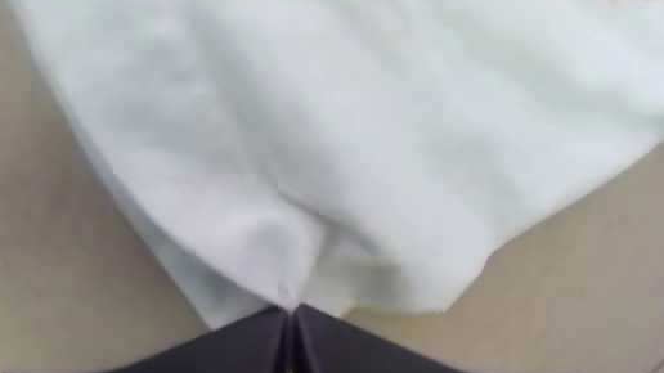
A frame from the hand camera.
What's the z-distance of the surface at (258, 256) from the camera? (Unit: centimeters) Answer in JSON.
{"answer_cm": 11.4}
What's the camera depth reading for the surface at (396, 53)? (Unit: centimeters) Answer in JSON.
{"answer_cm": 11.6}
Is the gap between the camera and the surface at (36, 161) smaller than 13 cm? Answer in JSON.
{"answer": true}
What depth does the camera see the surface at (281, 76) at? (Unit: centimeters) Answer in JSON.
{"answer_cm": 10.3}
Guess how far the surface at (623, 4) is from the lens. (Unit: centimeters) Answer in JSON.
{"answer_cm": 13.6}
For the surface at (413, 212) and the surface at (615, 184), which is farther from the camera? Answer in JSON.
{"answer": "surface at (615, 184)"}
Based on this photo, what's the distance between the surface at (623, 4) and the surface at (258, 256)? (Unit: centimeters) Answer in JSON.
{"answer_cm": 16.4}
